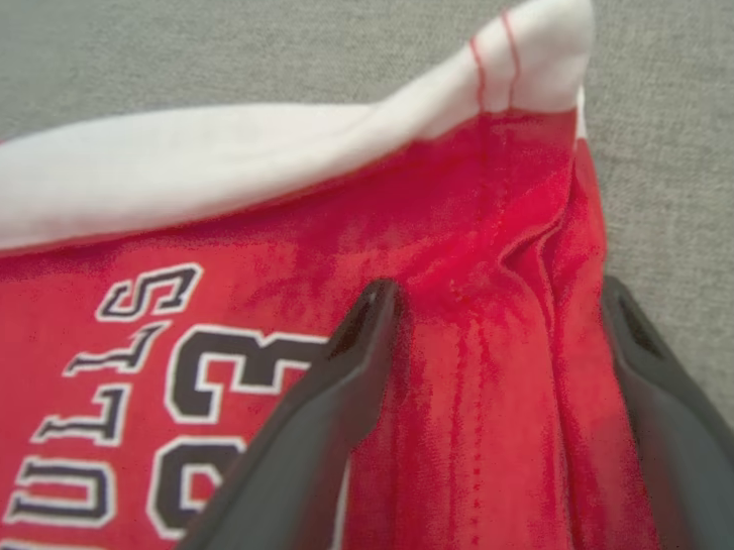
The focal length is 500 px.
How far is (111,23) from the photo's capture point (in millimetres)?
185

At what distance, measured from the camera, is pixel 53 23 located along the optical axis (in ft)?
0.657

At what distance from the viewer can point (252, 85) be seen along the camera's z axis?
0.146m

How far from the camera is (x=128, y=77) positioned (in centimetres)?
16.8

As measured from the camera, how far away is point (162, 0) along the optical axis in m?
0.181

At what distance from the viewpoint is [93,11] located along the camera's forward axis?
0.193m

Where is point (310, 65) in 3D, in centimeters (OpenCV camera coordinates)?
(-1.6, -5.9, 14.2)

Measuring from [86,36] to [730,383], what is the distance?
21.9cm

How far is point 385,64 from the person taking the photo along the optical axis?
13.3cm

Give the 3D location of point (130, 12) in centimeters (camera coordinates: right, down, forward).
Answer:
(-8.1, -9.1, 18.4)

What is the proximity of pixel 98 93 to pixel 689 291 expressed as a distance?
17.8 centimetres

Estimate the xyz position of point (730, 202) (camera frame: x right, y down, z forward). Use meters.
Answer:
(0.069, -0.014, 0.083)

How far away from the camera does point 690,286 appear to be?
8.1cm

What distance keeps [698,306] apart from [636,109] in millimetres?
48

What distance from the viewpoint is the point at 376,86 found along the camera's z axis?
0.426 ft
